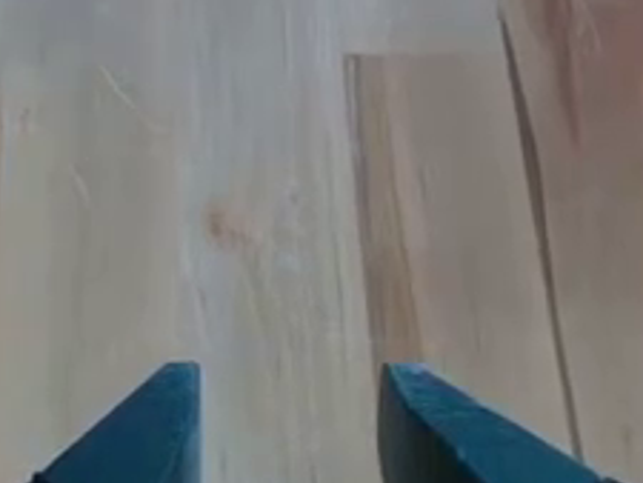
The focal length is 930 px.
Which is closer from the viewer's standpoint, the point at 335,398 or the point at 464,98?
the point at 335,398

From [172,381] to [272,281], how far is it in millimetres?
121

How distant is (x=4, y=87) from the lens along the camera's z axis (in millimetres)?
229

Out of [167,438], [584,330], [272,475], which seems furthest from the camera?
[584,330]

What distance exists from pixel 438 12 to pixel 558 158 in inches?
1.98

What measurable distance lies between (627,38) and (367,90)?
73 millimetres

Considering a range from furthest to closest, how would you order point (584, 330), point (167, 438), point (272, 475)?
1. point (584, 330)
2. point (272, 475)
3. point (167, 438)

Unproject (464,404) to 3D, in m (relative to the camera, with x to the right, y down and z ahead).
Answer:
(0.014, 0.016, 0.094)

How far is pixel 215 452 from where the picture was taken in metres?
0.205

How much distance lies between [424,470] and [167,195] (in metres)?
0.148

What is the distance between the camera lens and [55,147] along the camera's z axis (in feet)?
0.740

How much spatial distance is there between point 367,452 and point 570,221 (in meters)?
0.077

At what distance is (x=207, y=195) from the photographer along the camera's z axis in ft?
0.742

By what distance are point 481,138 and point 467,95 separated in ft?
0.041

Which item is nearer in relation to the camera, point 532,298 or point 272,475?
point 272,475

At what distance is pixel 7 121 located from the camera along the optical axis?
0.741 ft

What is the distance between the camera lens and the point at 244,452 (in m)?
0.206

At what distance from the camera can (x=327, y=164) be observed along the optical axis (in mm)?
233

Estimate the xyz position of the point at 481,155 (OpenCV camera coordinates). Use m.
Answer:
(0.039, -0.021, 0.240)

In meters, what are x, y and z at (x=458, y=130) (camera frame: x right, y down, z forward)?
(0.034, -0.028, 0.242)

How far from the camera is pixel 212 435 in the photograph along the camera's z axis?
20.6 cm

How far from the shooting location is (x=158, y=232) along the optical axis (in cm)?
22.1

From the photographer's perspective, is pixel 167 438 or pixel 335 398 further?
pixel 335 398
